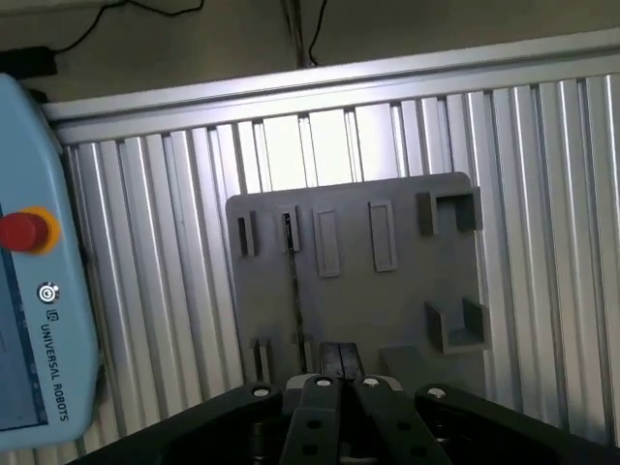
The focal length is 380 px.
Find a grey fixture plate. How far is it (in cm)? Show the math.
Position in the image: (384, 247)
Endpoints: (235, 303), (477, 282)
Span in pixels = sqrt((477 - 235)**2 + (303 - 282)**2) = 243 px
True span ~ 20.8 cm
Depth = focal length * true span / span in pixels = 380 * 20.8 / 243 = 32.5 cm
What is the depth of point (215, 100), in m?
0.326
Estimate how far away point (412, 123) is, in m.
0.324
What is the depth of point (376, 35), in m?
1.113
